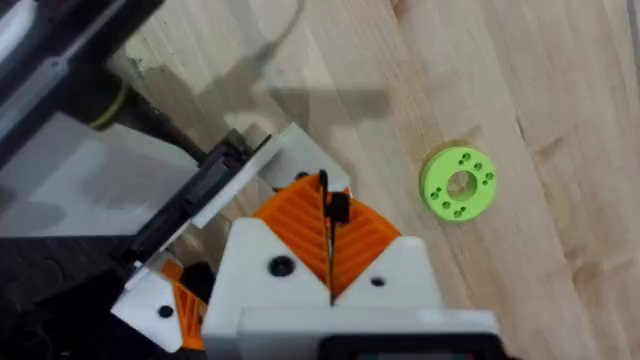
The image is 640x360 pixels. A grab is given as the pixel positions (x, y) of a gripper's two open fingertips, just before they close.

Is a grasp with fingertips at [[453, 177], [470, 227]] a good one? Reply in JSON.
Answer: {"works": true}

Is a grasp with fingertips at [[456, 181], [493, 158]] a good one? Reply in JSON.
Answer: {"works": true}

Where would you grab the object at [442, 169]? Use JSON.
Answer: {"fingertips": [[432, 221], [453, 184]]}

